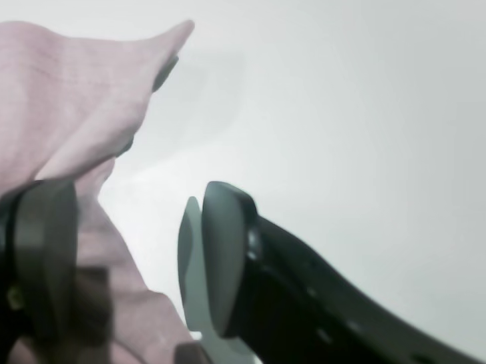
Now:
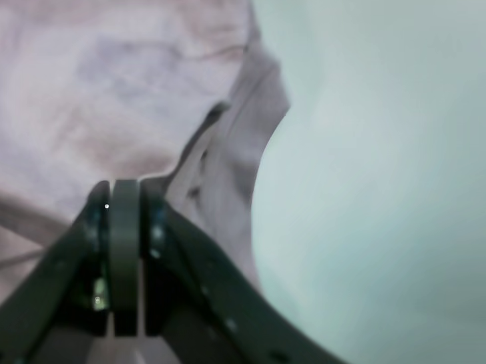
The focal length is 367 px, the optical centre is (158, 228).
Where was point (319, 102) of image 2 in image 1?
out of view
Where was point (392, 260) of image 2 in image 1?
out of view
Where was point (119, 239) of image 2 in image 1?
moved
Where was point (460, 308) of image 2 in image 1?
out of view
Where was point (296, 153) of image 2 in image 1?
out of view
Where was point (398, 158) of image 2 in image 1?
out of view
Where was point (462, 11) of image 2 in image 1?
out of view
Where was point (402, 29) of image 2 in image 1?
out of view
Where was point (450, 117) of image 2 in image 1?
out of view
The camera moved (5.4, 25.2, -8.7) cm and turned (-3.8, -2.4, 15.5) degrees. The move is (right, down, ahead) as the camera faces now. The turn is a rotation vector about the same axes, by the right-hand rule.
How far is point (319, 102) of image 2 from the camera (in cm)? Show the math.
Match in image 1: out of view, so can't triangulate
Depth: about 20.7 cm
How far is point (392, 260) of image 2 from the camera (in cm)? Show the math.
Match in image 1: out of view, so can't triangulate
Depth: about 20.6 cm
